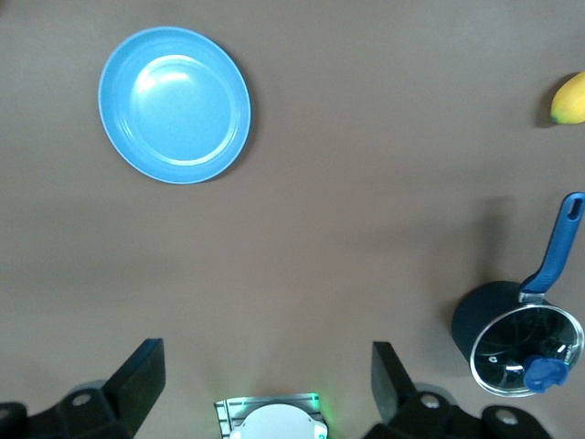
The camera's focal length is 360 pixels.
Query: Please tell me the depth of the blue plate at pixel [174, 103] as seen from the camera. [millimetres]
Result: 483 mm
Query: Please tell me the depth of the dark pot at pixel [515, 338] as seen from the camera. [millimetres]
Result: 569 mm
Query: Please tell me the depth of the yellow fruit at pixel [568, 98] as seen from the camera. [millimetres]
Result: 466 mm
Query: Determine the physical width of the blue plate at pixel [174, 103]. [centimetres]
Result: 20.3 cm
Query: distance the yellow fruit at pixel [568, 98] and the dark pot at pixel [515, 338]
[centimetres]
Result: 36.9 cm
